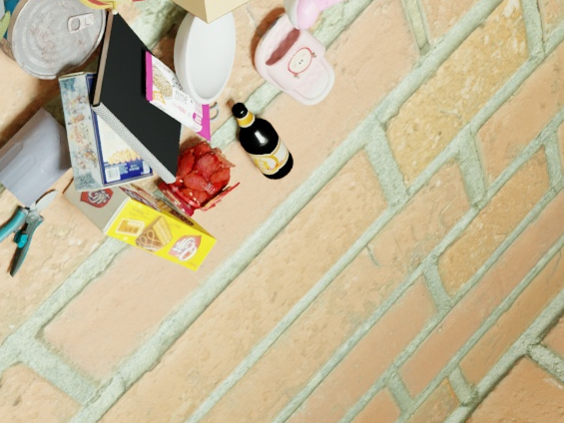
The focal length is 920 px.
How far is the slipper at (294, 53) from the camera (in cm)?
144.2
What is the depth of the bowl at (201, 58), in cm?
127.7
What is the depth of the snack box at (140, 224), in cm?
133.9
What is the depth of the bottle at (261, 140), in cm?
146.2
